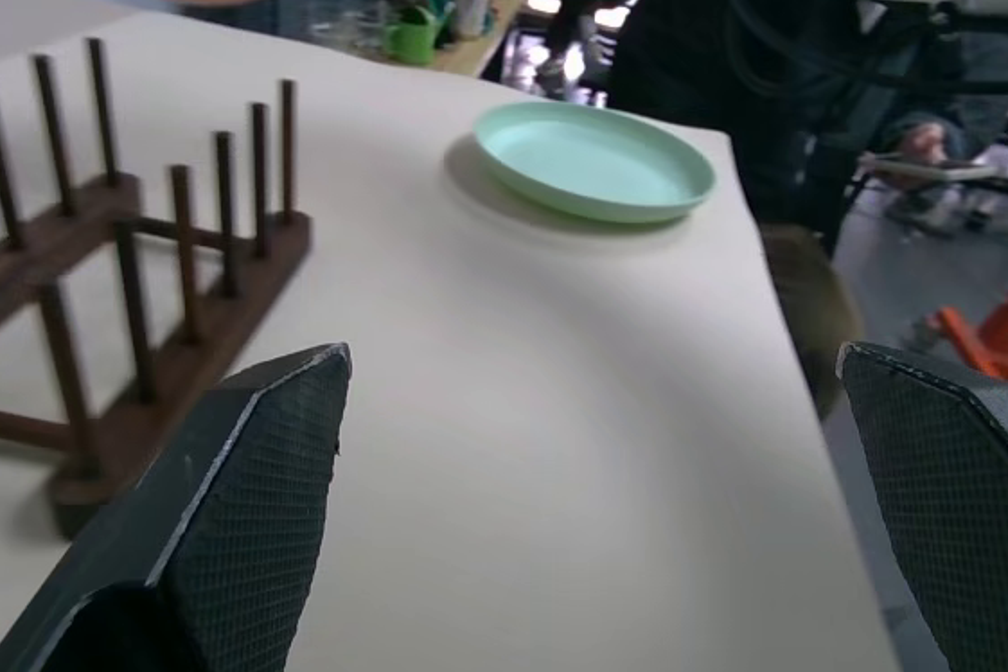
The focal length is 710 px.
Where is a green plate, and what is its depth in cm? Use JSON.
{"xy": [595, 160], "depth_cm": 59.9}
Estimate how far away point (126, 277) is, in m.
0.235
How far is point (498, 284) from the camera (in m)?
0.411
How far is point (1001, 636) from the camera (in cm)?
6.8
